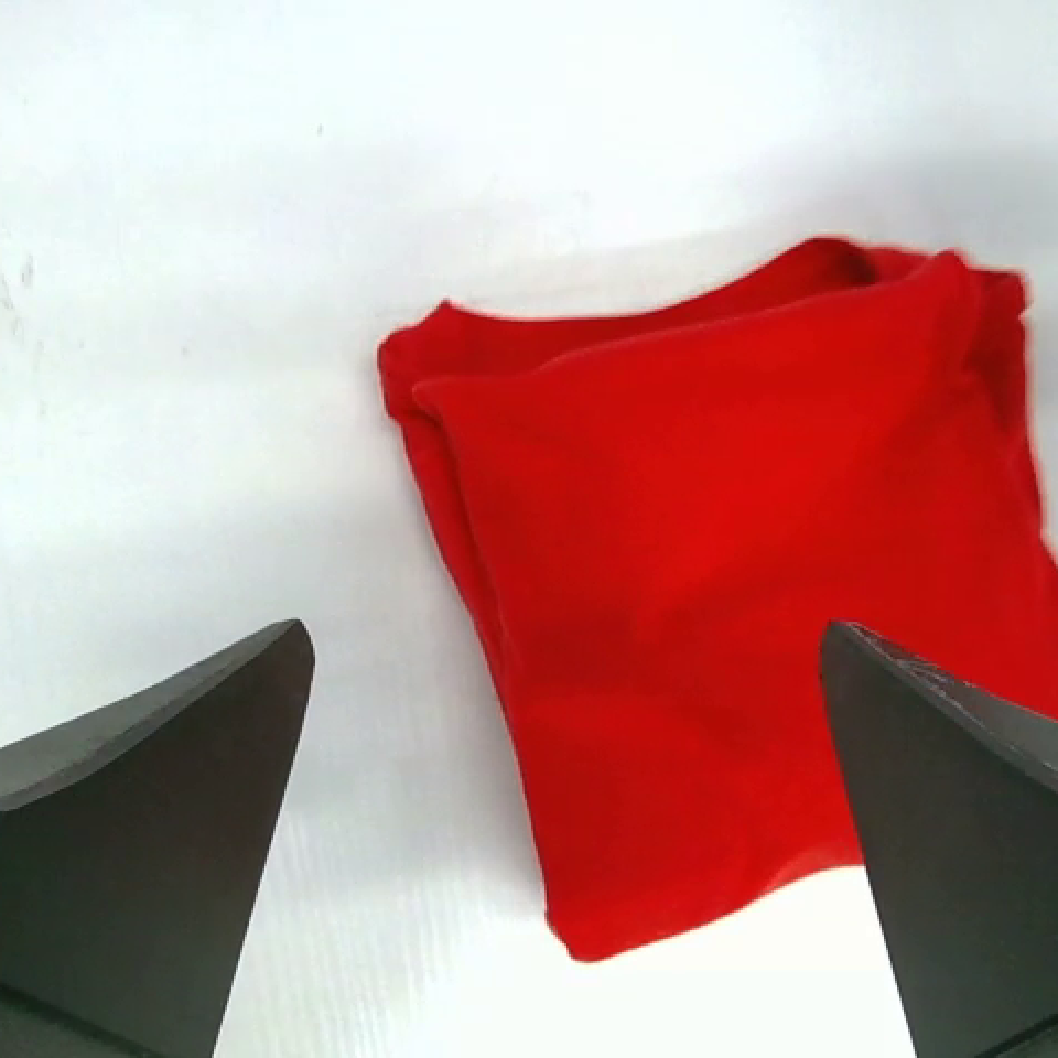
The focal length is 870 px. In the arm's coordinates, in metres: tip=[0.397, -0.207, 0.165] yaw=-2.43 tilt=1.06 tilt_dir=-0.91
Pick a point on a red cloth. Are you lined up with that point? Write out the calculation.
Red cloth: at (666, 490)
Where the gripper would land if lowered straight down: (526, 659)
Gap right in the image ≈ 0.044 m
Gap up in the image ≈ 0.054 m
Image right, in the arm's axes = (cos(yaw), sin(yaw)) = (cos(-2.43), sin(-2.43)) = (-0.757, -0.653)
Image up, in the arm's axes = (-sin(yaw), cos(yaw)) = (0.653, -0.757)
Move = gap right · image right + gap up · image up = 0.044 · (-0.757, -0.653) + 0.054 · (0.653, -0.757) = (0.002, -0.070) m
New position = tip + move = (0.397, -0.207) + (0.002, -0.070) = (0.399, -0.277) m
Distance to move = √(0.002² + (-0.070)²) = 0.070 m
Lined up (within 0.02 m)? 0.070 ≥ 0.02, so no
